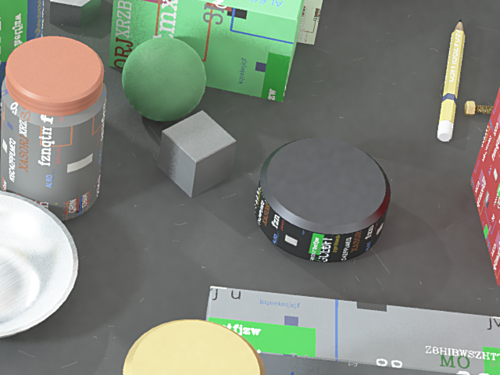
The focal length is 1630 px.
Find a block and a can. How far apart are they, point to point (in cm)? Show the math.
Block: pixel (197, 153), depth ≈ 104.6 cm
Can: pixel (322, 199), depth ≈ 103.1 cm
Gap across the image ≈ 8.5 cm
Depth gap = 104.6 − 103.1 = 1.5 cm
Distance = √(gap across the image² + depth gap²) = √(8.5² + 1.5²) = 8.6 cm
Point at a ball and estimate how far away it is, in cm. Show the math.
Pixel: (163, 79)
Edges: (134, 49), (193, 108)
Size in the image = √((193 − 134)² + (108 − 49)²) = 83 px
True size ≈ 5.6 cm
Distance = focal length × true size / size in the image = 1630 × 5.6 / 83 = 110.0 cm
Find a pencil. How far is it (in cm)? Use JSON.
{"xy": [451, 83], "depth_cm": 116.0}
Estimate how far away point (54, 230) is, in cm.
100.4
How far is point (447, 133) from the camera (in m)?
1.12
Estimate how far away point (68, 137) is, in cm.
97.8
